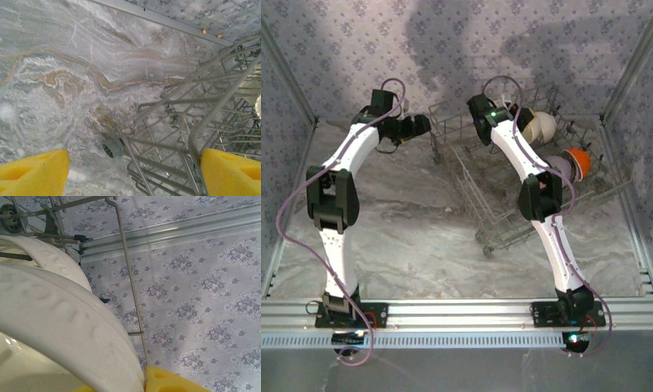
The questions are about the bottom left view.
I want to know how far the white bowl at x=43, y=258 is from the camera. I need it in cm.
13.7 centimeters
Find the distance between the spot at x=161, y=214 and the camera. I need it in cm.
40.8 centimeters
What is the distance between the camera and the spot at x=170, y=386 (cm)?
6.9 centimeters
